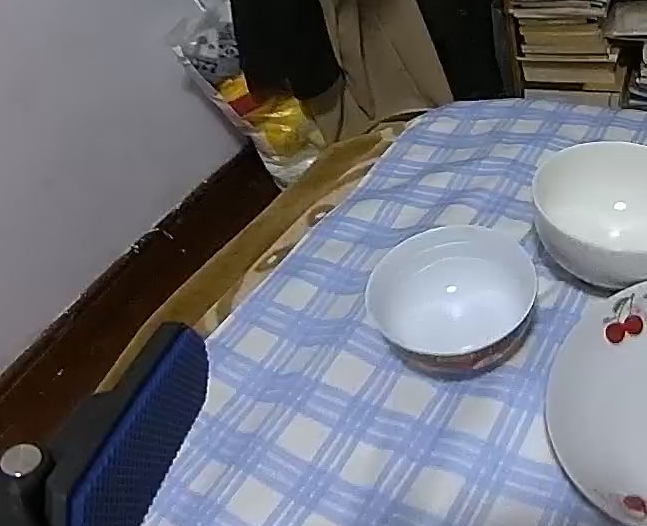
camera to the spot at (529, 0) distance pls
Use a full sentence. The spot at (529, 0) sits 41.0 inches from the camera.
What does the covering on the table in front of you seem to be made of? Woven fabric
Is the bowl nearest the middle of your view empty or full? It looks empty.
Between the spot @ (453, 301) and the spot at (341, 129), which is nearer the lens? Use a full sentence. Out of the spot at (341, 129) and the spot @ (453, 301), closest to the camera is the spot @ (453, 301).
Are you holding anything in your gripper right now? No, I don't see anything held in my gripper.
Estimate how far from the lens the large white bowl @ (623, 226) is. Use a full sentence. The large white bowl @ (623, 226) lies at roughly 17.6 inches from the camera.
